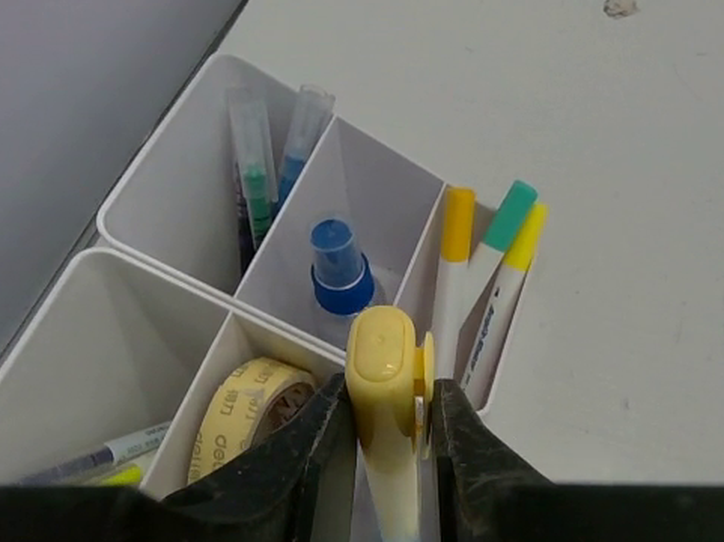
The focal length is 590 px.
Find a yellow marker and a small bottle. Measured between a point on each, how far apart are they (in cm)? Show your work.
Yellow marker: at (390, 378), depth: about 12.3 cm
Small bottle: at (346, 288), depth: about 21.6 cm
Gap in the image plane: about 3.2 cm
Depth gap = 21.6 - 12.3 = 9.3 cm
Straight-line distance = sqrt(gap in the image plane^2 + depth gap^2) = sqrt(3.2^2 + 9.3^2) = 9.8 cm
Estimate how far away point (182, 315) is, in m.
0.218
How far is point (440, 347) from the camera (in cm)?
27.1
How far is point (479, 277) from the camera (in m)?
0.268
